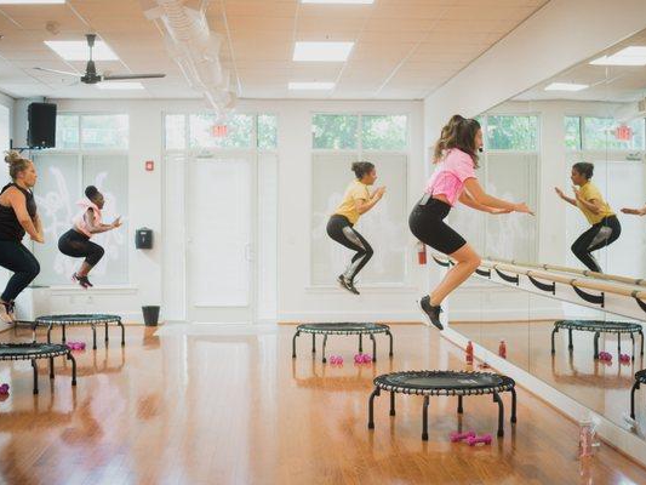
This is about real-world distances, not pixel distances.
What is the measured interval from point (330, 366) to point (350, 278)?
0.97m

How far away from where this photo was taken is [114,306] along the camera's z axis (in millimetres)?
12572

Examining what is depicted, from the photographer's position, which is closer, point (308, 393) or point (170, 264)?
point (308, 393)

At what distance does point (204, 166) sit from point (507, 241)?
556 centimetres

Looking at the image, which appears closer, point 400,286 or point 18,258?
point 18,258

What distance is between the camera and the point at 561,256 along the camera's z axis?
22.4ft

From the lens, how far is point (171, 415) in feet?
21.4

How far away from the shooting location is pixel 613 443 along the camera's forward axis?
218 inches

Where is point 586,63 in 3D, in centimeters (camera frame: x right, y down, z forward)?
(196, -133, 634)

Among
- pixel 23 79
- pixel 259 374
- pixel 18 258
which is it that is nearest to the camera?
pixel 18 258

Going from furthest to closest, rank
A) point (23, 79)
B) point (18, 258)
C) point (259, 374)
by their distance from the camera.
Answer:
point (23, 79)
point (259, 374)
point (18, 258)

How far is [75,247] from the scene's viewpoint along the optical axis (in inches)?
348

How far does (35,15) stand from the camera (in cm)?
757

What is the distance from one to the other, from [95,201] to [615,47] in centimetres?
555

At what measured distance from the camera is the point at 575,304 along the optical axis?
21.0ft

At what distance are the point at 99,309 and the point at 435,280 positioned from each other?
4890 millimetres

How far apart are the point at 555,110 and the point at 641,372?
256 centimetres

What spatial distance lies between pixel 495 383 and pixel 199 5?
3340 mm

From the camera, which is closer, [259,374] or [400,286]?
[259,374]

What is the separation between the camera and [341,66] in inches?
393

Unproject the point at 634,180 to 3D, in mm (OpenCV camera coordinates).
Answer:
(2013, -403, 5496)

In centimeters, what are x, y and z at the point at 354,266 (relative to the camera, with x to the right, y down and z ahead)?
(31, 23, 842)

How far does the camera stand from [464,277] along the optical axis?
5.33 m
